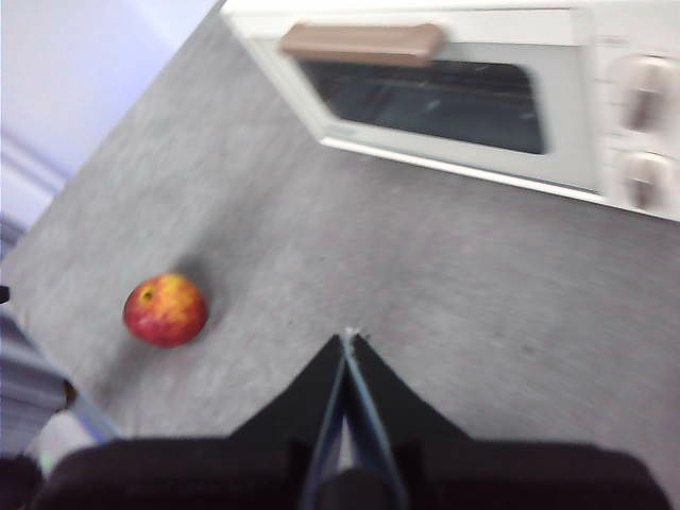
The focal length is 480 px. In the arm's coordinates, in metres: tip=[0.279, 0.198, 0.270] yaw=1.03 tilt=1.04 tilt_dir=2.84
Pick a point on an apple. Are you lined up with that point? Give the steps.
Apple: pixel (165, 308)
Spot straight below the gripper: (488, 496)
Error right in the image ≈ -0.275 m
Error up in the image ≈ 0.173 m
Image right, in the arm's axes = (cos(yaw), sin(yaw)) = (cos(1.03), sin(1.03)) = (0.515, 0.857)
Image up, in the arm's axes = (-sin(yaw), cos(yaw)) = (-0.857, 0.515)
Move = error right · image right + error up · image up = -0.275 · (0.515, 0.857) + 0.173 · (-0.857, 0.515) = (-0.290, -0.147) m
Target = tip + move = (0.279, 0.198) + (-0.290, -0.147) = (-0.011, 0.051) m
Length of the move = √((-0.290)² + (-0.147)²) = 0.325 m
Lined up (within 0.02 m)? 0.325 ≥ 0.02, so no
